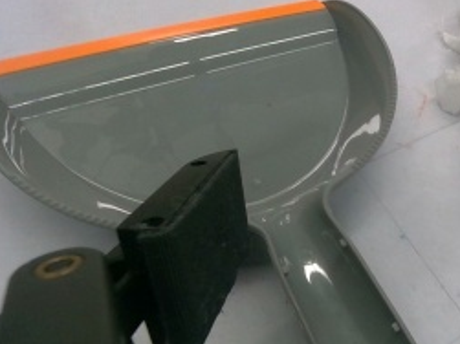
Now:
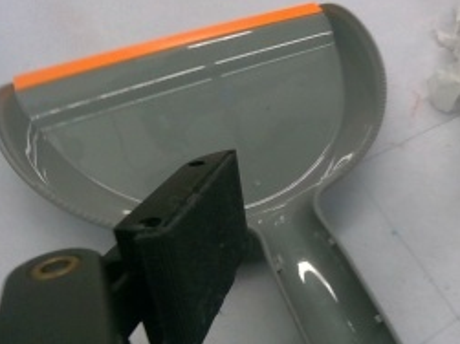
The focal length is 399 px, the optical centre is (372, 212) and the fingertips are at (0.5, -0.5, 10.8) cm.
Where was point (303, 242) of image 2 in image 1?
[310, 243]
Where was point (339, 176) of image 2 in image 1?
[349, 174]
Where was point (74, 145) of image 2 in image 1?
[56, 137]
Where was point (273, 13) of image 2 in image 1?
[272, 8]
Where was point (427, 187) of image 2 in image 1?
[436, 190]
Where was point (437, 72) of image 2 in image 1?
[445, 72]
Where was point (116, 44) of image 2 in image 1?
[104, 34]
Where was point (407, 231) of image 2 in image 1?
[416, 235]
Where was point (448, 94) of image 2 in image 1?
[456, 94]
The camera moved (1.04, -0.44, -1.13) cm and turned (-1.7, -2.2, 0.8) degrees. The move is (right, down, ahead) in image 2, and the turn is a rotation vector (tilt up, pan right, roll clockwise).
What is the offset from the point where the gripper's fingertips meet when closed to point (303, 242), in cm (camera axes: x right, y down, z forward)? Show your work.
Same point in image 1: (310, 243)
Lens distortion: small
With the camera's turn undone = (310, 243) rotated by (1.7, 2.2, -0.8) degrees = (326, 232)
Parallax in x = 326 - 303 = 23 px
Pixels from centre = 326 - 372 = -46 px
Depth = (focal length * move right - pixels from centre * move ahead) / parallax = (399 * 1.04 - (-46) * (-1.13)) / 23 = (414.96 - 51.98) / 23 = 362.98 / 23 = 15.8 cm
Right of the camera = (x - centre x) * depth / focal length = (303 - 372) * 15.8 / 399 = -2.7 cm
Down from the camera = (y - centre y) * depth / focal length = (242 - 212) * 15.8 / 399 = 1.2 cm
From the fingertips = (right, down, depth) - fingertips = (-2.7, 1.2, 15.8) - (0.5, -0.5, 10.8) = (-3.2, 1.7, 5.0) cm
If I closed now, would that point be between the fingertips? no
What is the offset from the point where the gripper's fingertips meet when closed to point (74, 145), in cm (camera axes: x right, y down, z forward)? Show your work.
Same point in image 1: (56, 137)
Lens distortion: small
With the camera's turn undone = (56, 137) rotated by (1.7, 2.2, -0.8) degrees = (77, 131)
Parallax in y = 131 - 145 = -14 px
Pixels from centre = 131 - 212 = -81 px
Depth = (focal length * move down - pixels from centre * move ahead) / parallax = (399 * (-0.44) - (-81) * (-1.13)) / (-14) = (-175.56 - 91.53) / (-14) = -267.09 / (-14) = 19.1 cm
Right of the camera ~ -14.4 cm
Down from the camera ~ -3.3 cm
From the fingertips = (right, down, depth) - fingertips = (-14.4, -3.3, 19.1) - (0.5, -0.5, 10.8) = (-14.9, -2.8, 8.3) cm
If I closed now, would that point be between the fingertips? no
